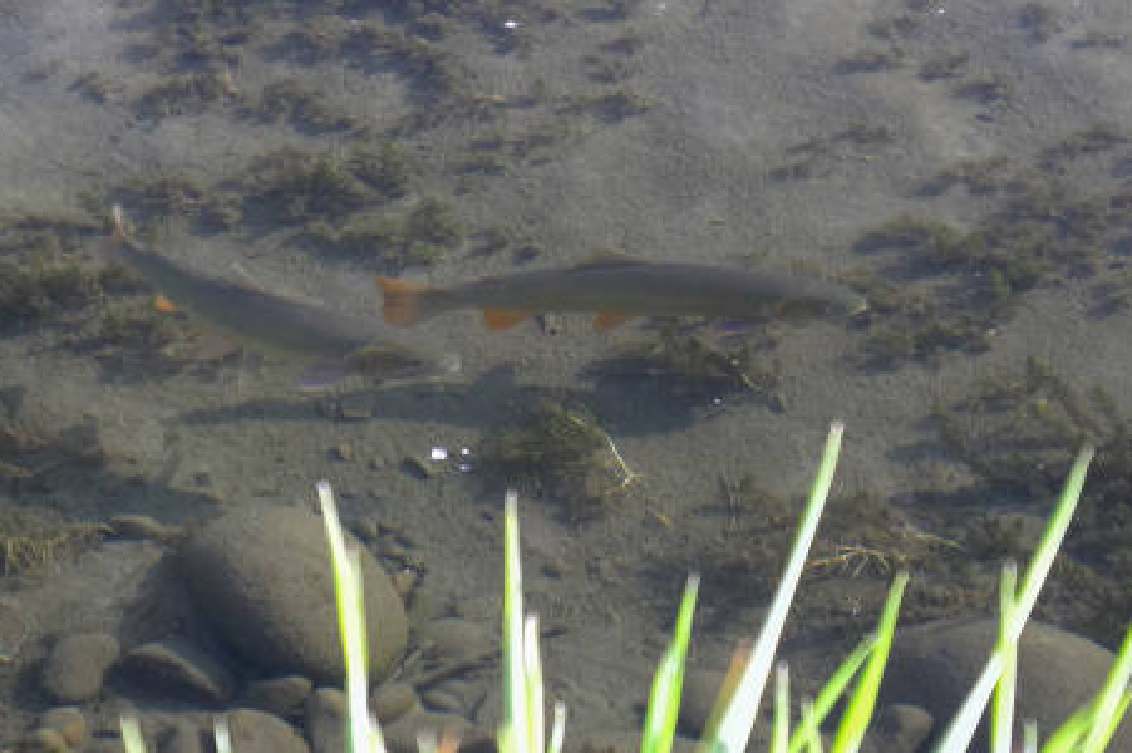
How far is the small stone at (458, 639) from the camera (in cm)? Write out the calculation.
Opposite edges: (422, 636), (494, 636)
Actual size: about 35.3 cm
Size in pixels = 494 - 422 = 72 px
Focal length: about 1000 px
Depth = focal length * actual size / size in pixels = 1000 * 35.3 / 72 = 490.3 cm
